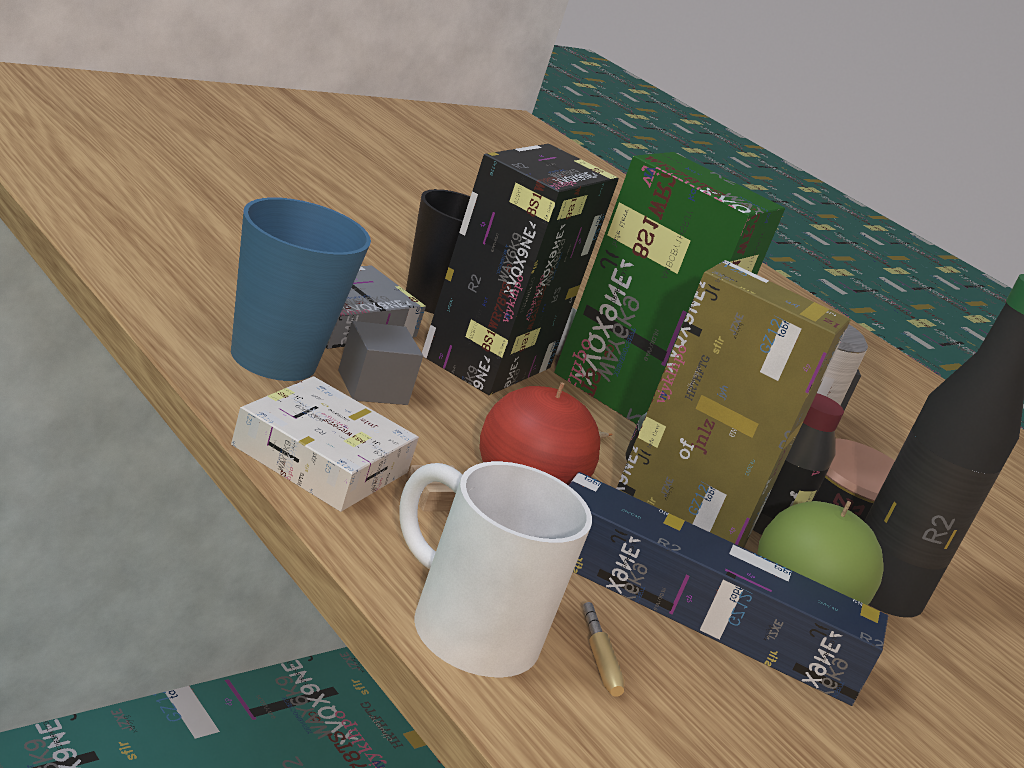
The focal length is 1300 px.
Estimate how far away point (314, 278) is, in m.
0.834
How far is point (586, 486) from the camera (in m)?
0.788
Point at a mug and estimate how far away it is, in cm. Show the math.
Position in the image: (492, 565)
Edge pixels: (438, 655), (514, 463)
Size in pixels = √((514 - 438)² + (655 - 463)²) = 206 px
Actual size ≈ 10.8 cm
Distance from the camera = focal length × actual size / size in pixels = 1300 × 10.8 / 206 = 68.2 cm
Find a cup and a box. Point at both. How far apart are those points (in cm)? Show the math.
Cup: at (292, 284), depth ≈ 83.4 cm
Box: at (324, 442), depth ≈ 76.9 cm
Gap across the image ≈ 10.3 cm
Depth gap = 83.4 - 76.9 = 6.5 cm
Straight-line distance = √(gap across the image² + depth gap²) = √(10.3² + 6.5²) = 12.2 cm
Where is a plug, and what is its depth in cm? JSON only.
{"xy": [604, 653], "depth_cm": 70.1}
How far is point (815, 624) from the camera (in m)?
0.737
